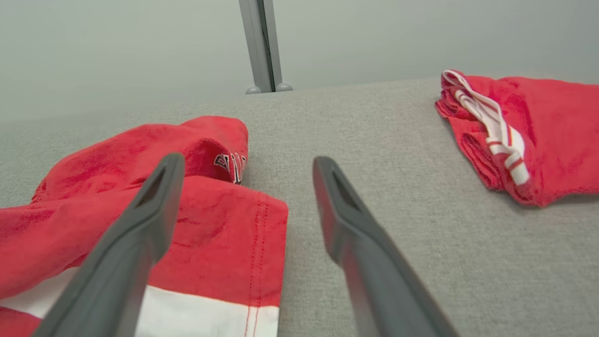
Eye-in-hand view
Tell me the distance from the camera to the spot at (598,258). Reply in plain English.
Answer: Around 0.215 m.
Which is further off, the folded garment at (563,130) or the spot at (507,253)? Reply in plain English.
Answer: The more distant is the folded garment at (563,130).
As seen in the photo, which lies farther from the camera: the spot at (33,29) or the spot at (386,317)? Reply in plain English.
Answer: The spot at (33,29), it's more distant.
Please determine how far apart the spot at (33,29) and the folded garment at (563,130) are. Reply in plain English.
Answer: ~0.924 m
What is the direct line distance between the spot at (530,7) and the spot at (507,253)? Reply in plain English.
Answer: Approximately 0.592 m.
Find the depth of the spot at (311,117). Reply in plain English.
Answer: Roughly 0.365 m.
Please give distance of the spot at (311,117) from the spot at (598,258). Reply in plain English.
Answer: approx 0.247 m
